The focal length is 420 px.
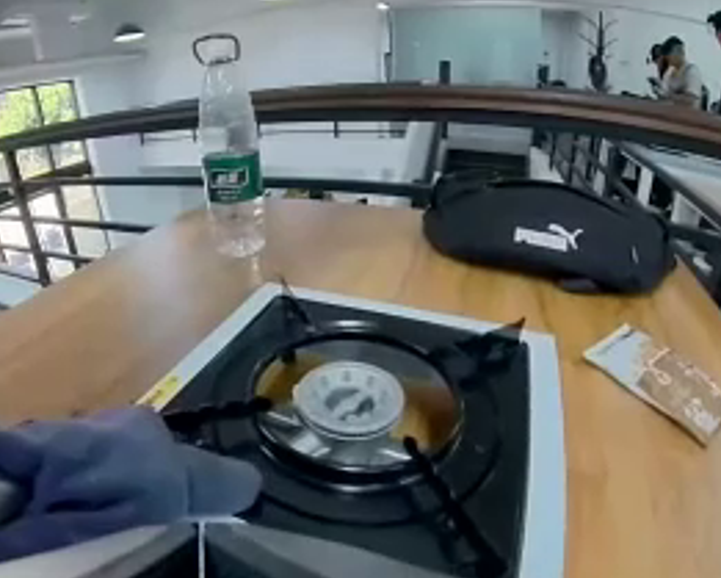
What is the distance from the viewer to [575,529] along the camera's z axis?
0.899 feet

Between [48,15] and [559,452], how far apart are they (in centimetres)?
648.8

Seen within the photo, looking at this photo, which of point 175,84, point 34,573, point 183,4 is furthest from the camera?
point 175,84

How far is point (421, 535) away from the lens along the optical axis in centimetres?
18.0

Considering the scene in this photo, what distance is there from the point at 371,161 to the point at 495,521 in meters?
5.10

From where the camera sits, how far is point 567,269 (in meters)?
0.58

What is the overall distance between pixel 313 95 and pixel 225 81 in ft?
1.44

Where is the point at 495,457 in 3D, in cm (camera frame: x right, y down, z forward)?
(7.7, 8.8, 22.6)

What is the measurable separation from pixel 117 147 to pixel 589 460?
6643 mm

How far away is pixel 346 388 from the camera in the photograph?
278mm

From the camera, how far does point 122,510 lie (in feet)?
0.49

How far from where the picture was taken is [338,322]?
33.7cm

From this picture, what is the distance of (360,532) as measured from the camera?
0.18m

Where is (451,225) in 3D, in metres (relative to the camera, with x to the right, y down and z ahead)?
(0.142, -0.097, 0.672)

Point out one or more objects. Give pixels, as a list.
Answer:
- small flat packet (658, 380)

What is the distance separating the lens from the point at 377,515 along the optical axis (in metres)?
0.19

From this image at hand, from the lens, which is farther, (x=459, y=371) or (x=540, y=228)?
(x=540, y=228)

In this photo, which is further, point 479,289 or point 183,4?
point 183,4
